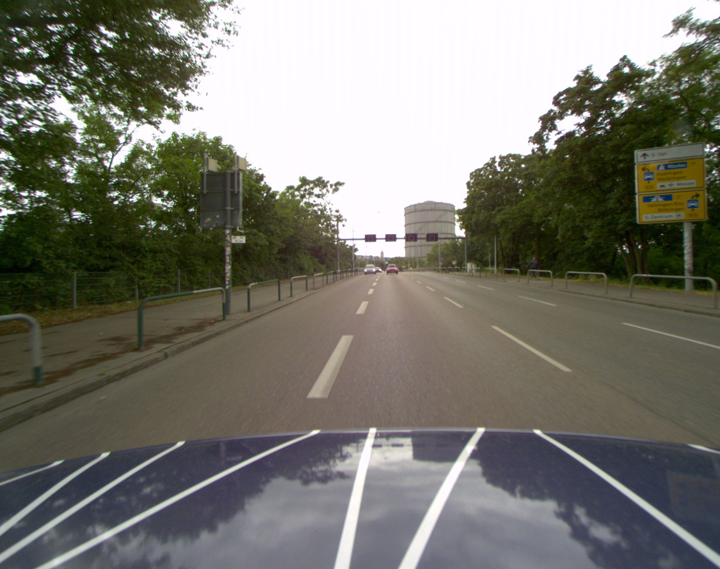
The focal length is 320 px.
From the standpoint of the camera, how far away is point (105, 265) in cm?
1200

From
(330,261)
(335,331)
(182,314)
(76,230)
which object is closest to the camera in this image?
(335,331)

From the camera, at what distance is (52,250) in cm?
958

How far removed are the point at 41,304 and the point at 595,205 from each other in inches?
922

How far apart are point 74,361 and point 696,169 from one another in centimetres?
2064

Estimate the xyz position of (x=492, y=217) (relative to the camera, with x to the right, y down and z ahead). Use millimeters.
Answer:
(12434, -6315, 29084)

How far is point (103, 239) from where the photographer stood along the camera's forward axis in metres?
11.5

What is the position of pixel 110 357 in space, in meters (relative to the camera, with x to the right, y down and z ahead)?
(-4.49, 1.30, 6.06)

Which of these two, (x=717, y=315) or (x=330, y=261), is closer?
(x=717, y=315)

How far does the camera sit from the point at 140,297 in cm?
1314

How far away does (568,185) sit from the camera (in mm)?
17110

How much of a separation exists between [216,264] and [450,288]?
44.6 feet

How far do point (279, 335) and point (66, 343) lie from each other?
4.27 m

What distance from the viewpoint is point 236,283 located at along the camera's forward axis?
67.2 feet

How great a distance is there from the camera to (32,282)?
31.0 feet

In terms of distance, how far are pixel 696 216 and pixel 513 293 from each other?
7623 millimetres

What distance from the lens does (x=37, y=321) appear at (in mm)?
9134

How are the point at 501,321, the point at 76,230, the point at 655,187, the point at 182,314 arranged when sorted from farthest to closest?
the point at 655,187 → the point at 76,230 → the point at 182,314 → the point at 501,321

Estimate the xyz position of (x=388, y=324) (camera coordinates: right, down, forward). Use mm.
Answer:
(809, 1099, 8875)

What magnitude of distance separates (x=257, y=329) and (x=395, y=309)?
4.93 metres

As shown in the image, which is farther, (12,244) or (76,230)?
(76,230)

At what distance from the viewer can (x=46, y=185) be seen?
28.7 ft

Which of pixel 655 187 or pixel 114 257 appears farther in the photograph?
pixel 655 187
